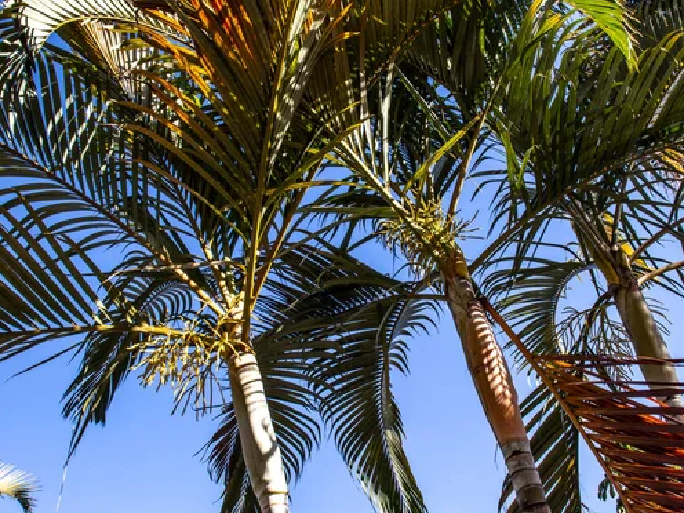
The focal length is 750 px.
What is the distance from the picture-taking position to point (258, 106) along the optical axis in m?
2.33

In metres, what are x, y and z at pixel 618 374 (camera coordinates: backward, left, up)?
(-4.47, -1.67, -0.71)

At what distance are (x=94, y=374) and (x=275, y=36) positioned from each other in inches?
85.0

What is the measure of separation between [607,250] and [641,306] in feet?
1.06

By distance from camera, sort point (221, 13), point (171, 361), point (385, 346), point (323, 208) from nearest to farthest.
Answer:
point (221, 13)
point (171, 361)
point (323, 208)
point (385, 346)

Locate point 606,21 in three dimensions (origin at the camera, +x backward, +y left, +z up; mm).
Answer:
(-2763, -985, 877)

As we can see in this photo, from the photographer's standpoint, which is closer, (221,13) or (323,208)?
(221,13)

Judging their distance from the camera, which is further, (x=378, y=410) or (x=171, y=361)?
(x=378, y=410)

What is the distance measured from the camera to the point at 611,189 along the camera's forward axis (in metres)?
3.41

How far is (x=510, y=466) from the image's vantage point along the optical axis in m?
2.57

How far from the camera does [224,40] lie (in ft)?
7.14

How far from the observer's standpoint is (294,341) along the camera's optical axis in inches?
141

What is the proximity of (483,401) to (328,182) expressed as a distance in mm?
983

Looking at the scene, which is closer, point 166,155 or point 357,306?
point 166,155

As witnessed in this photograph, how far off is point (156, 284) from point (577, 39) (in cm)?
222

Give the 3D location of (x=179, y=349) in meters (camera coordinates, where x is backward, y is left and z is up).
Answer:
(-2.57, 0.55, -0.32)

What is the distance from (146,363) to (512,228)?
155 cm

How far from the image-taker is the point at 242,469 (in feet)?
13.0

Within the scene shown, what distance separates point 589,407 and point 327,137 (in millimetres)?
1523

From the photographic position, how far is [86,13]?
113 inches

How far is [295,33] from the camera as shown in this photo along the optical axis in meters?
2.17

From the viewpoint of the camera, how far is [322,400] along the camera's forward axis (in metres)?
3.80

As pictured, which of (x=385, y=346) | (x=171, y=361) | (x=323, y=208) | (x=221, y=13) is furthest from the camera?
(x=385, y=346)
